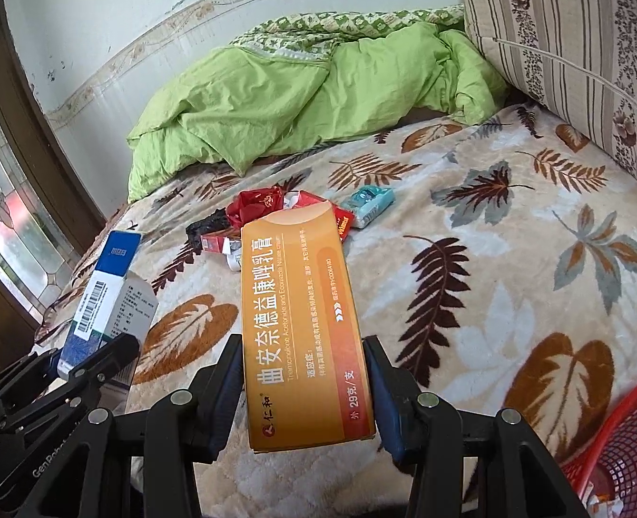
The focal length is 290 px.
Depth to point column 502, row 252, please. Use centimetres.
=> It's roughly 25.3 cm from the lens.
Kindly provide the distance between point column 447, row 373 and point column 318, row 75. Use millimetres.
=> About 670 mm apart.
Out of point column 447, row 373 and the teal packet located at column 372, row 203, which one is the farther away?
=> The teal packet located at column 372, row 203 is deeper.
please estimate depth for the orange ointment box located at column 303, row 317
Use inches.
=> The orange ointment box located at column 303, row 317 sits about 4.3 in away.
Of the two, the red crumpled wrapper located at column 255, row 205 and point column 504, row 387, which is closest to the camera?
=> Point column 504, row 387, I think.
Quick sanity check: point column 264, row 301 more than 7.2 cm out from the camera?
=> Yep
